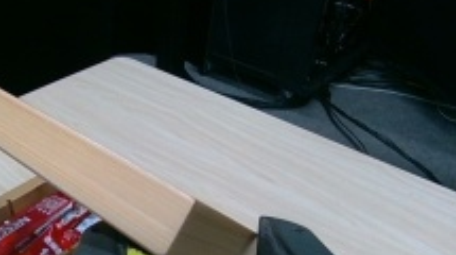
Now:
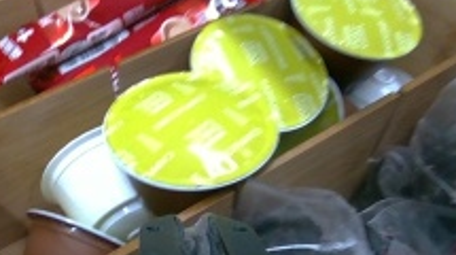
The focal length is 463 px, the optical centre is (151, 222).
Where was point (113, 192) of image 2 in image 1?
out of view
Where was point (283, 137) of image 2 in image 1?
out of view
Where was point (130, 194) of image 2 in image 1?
out of view
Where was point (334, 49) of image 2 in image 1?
out of view
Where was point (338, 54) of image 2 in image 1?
out of view
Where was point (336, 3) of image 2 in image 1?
hidden
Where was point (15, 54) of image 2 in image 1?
out of view
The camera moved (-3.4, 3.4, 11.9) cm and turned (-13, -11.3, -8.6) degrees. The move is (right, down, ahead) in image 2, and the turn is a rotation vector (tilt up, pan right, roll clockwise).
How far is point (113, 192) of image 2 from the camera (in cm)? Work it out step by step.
Match in image 1: out of view, so can't triangulate
Depth by eye ≈ 16.2 cm
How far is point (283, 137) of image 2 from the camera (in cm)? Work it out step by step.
Match in image 1: out of view, so can't triangulate
Depth by eye ≈ 16.2 cm
